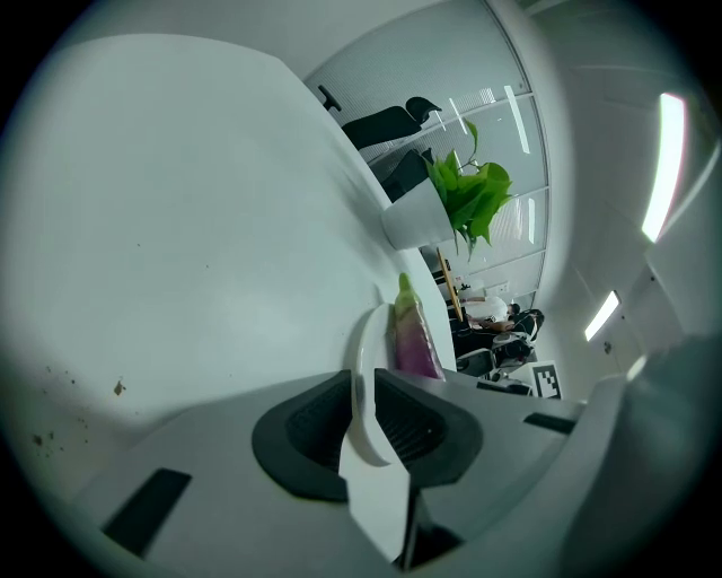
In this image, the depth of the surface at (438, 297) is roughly 21.5 inches.
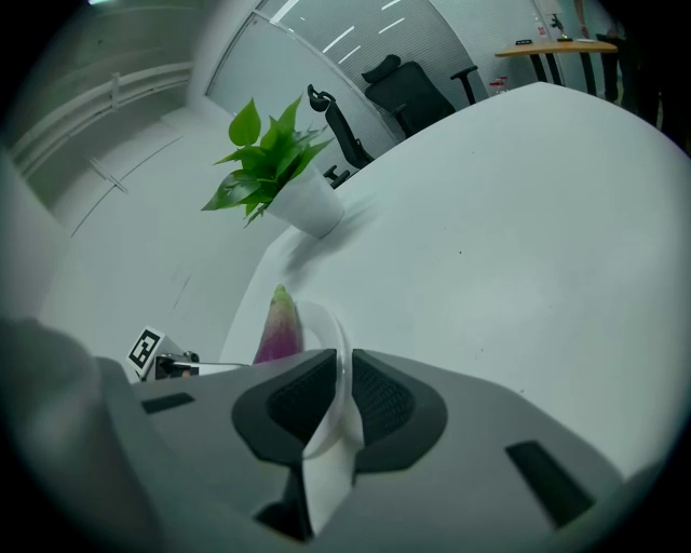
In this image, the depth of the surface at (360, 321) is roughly 5.2 inches.
